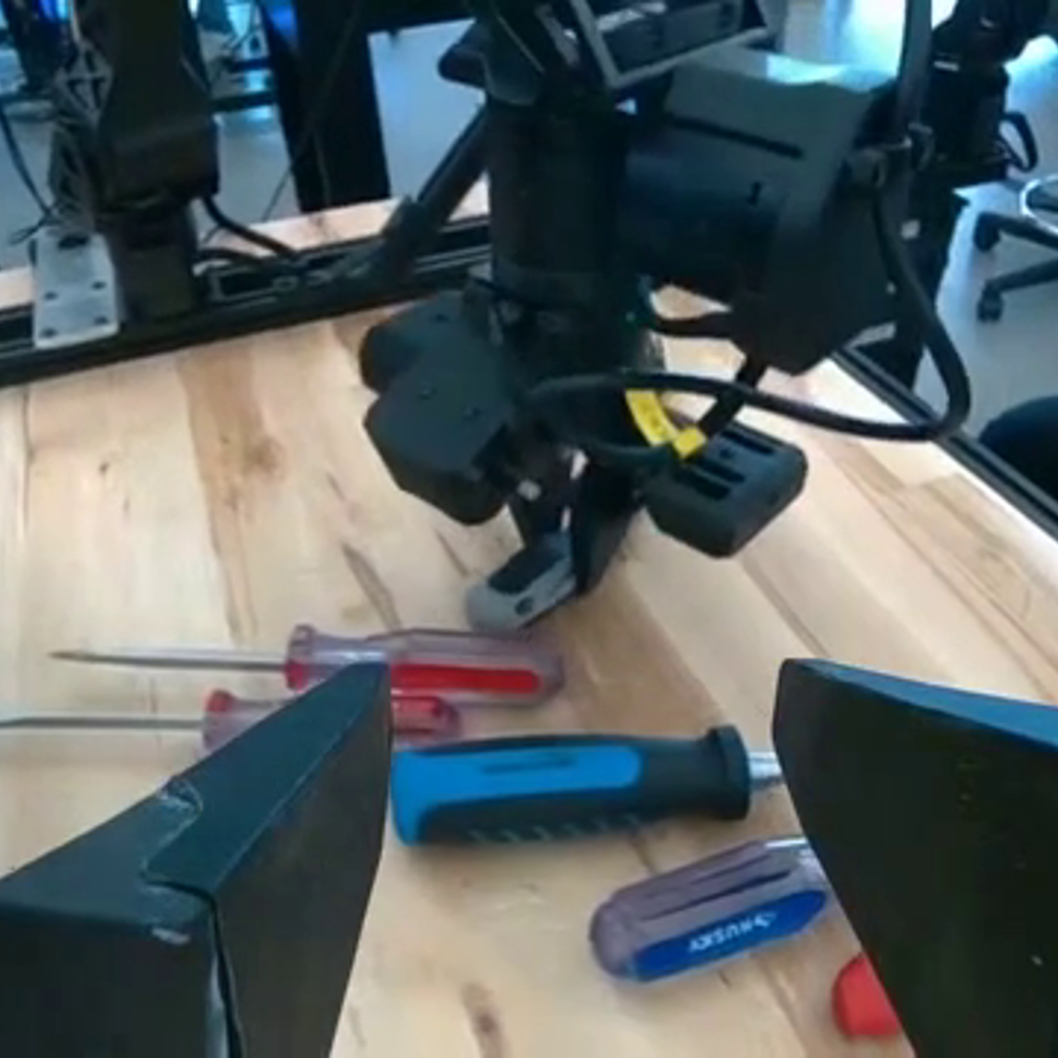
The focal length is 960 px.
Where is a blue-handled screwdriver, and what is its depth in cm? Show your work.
Position in the image: (568, 786)
Endpoints: (581, 737), (588, 833)
Apparent size = sqrt((588 - 581)**2 + (833 - 737)**2) = 96 px
Physical size ~ 3.2 cm
Depth = focal length * physical size / apparent size = 960 * 3.2 / 96 = 32.0 cm
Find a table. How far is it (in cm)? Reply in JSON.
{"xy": [157, 504], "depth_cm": 48.9}
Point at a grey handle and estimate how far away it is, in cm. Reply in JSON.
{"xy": [515, 592], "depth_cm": 39.4}
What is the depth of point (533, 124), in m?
0.278
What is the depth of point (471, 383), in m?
0.323
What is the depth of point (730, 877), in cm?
29.1
